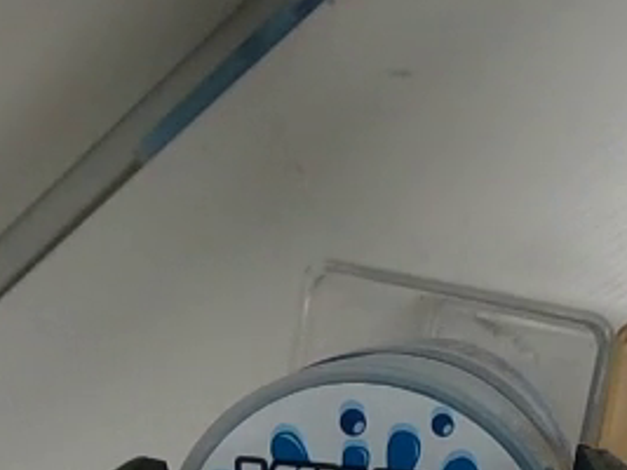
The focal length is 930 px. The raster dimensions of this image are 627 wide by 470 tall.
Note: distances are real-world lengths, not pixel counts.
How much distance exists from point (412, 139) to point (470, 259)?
0.042 meters

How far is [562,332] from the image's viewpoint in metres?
0.265

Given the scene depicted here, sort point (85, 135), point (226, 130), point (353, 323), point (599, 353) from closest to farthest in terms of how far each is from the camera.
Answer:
point (599, 353) → point (353, 323) → point (226, 130) → point (85, 135)

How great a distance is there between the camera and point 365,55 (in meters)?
0.302

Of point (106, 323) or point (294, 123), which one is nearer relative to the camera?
point (294, 123)

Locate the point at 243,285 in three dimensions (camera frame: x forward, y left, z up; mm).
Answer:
(316, 23, -17)

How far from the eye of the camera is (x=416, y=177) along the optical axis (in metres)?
0.290

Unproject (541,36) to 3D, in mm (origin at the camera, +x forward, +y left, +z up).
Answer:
(276, -67, 58)

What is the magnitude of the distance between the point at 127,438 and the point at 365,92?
0.484 feet

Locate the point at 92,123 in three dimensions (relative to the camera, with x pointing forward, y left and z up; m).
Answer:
(0.340, 0.076, 0.038)

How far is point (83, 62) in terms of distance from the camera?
1.029 ft

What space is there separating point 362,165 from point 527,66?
0.194 ft

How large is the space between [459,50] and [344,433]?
7.18 inches

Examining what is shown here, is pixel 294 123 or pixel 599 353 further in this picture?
pixel 294 123

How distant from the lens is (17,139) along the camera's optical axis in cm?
32.9

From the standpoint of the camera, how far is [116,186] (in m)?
0.343

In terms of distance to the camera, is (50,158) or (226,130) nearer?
(226,130)

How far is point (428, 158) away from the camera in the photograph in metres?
0.289

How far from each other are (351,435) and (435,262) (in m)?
0.160

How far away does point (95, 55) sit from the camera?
0.313 metres

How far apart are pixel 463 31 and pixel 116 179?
0.442 feet

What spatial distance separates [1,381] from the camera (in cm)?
36.3

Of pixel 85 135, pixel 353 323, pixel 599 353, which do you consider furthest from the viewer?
pixel 85 135
